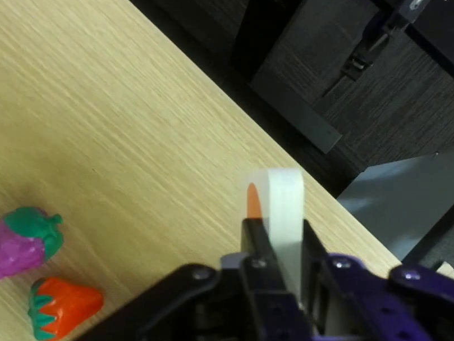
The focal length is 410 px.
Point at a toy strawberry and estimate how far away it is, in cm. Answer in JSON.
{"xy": [63, 303], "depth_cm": 27.8}
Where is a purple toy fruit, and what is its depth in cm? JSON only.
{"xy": [21, 241], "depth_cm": 27.0}
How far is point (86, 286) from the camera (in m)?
0.317
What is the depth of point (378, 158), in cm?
117.4
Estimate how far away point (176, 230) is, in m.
0.322
